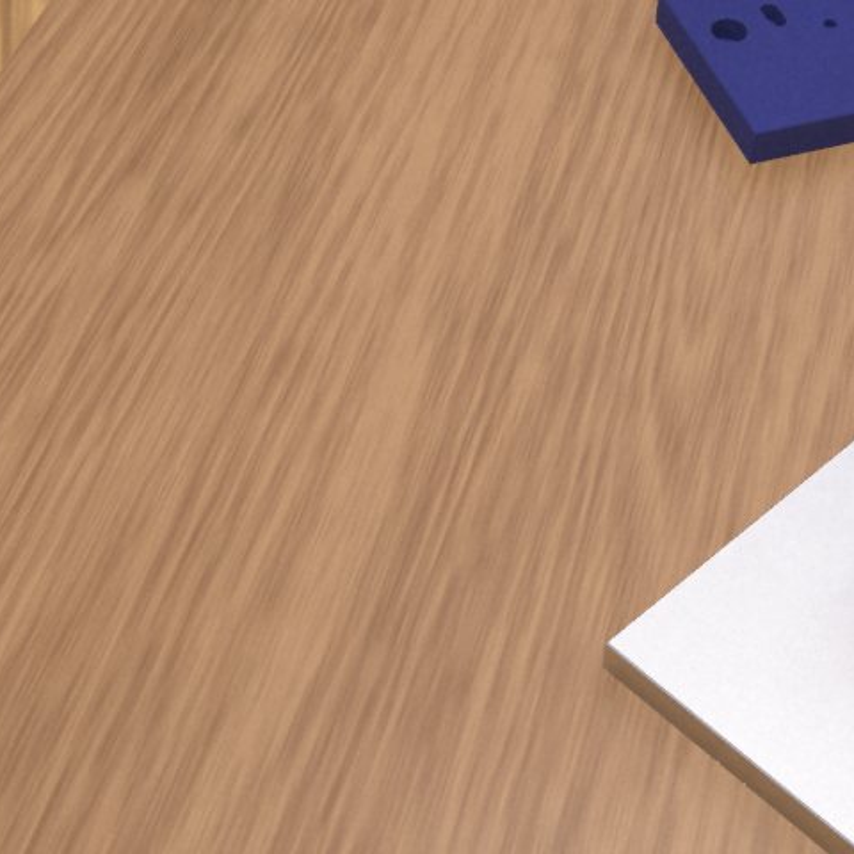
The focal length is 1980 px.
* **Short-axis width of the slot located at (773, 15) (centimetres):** 0.6
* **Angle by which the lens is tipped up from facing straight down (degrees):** 42
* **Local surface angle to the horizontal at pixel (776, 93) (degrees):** 0
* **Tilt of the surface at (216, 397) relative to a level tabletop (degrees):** 0
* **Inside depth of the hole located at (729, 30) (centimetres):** 0.7
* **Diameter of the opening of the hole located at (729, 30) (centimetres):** 1.2
